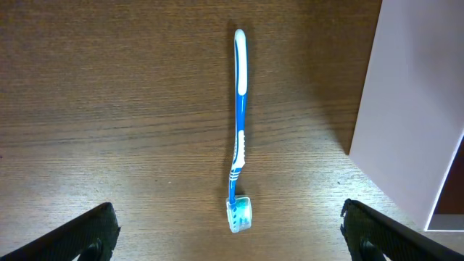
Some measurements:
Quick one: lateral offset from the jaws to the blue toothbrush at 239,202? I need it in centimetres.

The off-center distance of the blue toothbrush at 239,202 from the gripper centerline is 0.7 cm to the right.

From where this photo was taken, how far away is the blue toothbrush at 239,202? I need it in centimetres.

From the lens, the blue toothbrush at 239,202 is about 23.3 cm away.

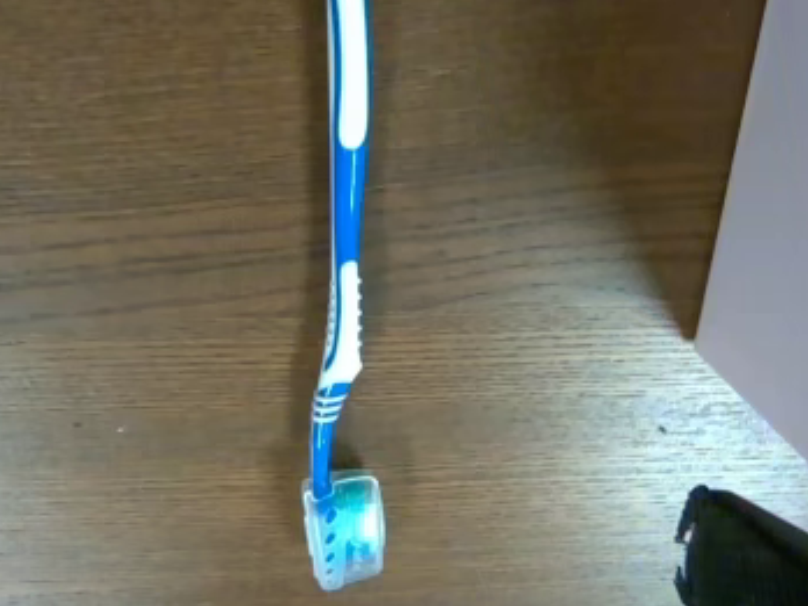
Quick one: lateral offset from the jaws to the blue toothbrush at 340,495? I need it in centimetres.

The off-center distance of the blue toothbrush at 340,495 from the gripper centerline is 0.4 cm to the right.

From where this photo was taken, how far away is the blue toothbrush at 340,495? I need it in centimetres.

From the lens, the blue toothbrush at 340,495 is about 23.3 cm away.

